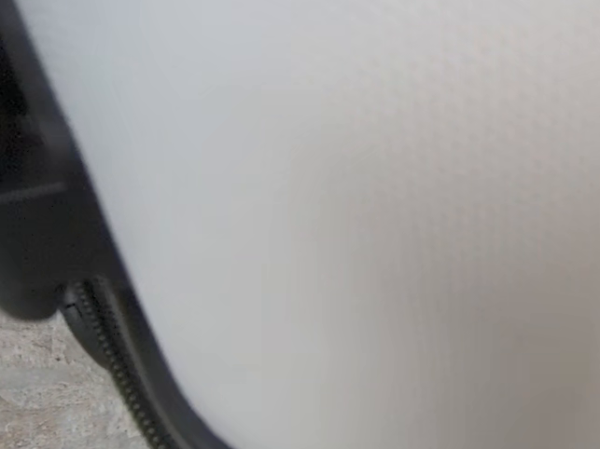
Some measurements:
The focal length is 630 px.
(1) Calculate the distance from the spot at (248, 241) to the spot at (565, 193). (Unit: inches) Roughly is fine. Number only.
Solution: 1
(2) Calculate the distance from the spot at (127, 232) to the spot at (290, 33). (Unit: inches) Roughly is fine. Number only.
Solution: 1
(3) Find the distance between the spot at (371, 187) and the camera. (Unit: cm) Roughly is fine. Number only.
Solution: 5
